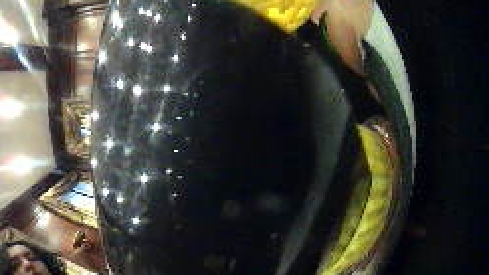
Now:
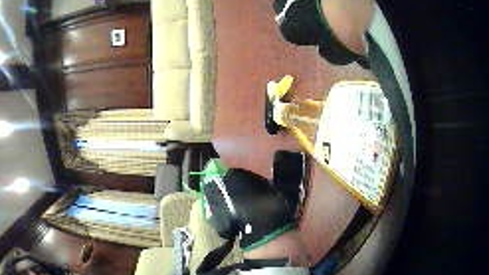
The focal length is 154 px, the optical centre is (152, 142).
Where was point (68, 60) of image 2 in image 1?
[82, 45]
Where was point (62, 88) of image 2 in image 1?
[73, 73]
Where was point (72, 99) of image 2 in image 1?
[82, 86]
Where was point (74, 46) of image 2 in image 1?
[90, 32]
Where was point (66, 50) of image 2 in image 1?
[81, 35]
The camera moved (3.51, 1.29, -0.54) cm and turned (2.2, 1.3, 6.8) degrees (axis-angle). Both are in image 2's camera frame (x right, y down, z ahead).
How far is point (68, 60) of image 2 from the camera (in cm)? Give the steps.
In image 1: (82, 45)
Lens distortion: too large to triangulate
Depth by eye ≈ 297.7 cm
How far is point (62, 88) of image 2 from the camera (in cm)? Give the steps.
In image 1: (73, 73)
Lens distortion: too large to triangulate
Depth by eye ≈ 327.8 cm
